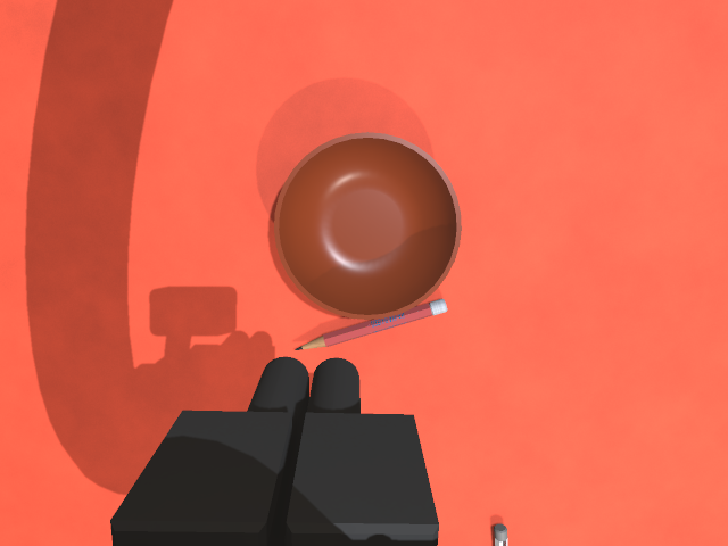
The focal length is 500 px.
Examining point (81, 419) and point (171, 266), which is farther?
point (81, 419)

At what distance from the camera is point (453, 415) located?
0.36 m

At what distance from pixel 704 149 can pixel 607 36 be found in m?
0.10

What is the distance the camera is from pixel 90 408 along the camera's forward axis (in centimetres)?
36.1

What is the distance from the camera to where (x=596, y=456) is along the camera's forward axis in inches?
14.51

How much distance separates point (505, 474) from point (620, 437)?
8.8 cm

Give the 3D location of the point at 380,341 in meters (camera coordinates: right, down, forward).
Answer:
(0.012, 0.048, 0.351)

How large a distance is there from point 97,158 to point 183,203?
0.06 m

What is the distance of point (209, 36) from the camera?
31.1cm

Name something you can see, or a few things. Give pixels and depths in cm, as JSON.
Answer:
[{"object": "pencil", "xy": [377, 325], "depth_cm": 33.9}, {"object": "bowl", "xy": [367, 225], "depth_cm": 33.0}]

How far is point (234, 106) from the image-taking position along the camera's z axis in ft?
1.05

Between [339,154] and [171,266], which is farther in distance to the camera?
[171,266]

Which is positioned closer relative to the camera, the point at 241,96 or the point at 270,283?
the point at 241,96

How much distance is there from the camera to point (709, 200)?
1.086 feet

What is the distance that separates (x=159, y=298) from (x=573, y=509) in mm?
342

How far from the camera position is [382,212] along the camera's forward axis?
328mm

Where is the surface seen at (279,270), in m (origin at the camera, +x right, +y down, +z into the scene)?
(-0.058, -0.002, 0.340)

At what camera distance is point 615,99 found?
1.044 feet
